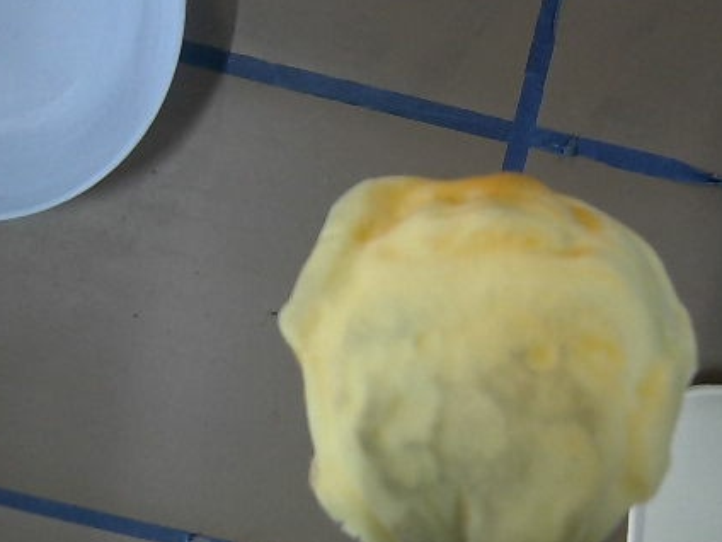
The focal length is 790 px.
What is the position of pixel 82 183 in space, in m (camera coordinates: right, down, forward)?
(-0.120, -0.038, 0.352)

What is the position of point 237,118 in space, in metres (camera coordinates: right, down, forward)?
(-0.056, -0.069, 0.368)

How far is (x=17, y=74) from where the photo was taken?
1.221ft

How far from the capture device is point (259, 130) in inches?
14.45

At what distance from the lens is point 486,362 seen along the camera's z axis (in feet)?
0.469

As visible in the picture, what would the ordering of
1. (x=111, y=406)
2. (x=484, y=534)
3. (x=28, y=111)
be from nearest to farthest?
(x=484, y=534)
(x=28, y=111)
(x=111, y=406)

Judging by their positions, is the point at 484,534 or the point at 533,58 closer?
the point at 484,534

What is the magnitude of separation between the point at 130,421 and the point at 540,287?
0.992ft

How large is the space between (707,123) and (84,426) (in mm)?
329

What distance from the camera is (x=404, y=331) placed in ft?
0.485

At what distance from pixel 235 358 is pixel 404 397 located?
0.829ft

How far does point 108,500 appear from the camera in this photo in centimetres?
40.9

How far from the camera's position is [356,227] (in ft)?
0.531

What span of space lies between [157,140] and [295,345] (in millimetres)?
241

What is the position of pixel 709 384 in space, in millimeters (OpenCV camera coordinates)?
(165, 54, 364)

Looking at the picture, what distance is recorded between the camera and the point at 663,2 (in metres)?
0.336

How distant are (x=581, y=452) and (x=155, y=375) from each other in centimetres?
28.9

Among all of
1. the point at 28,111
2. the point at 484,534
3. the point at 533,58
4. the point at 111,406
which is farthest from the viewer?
the point at 111,406

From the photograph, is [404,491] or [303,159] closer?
[404,491]

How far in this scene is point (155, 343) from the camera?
0.391 metres

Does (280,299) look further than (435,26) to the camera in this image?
Yes

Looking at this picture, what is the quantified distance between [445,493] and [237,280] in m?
0.256

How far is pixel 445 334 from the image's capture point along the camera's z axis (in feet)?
0.478
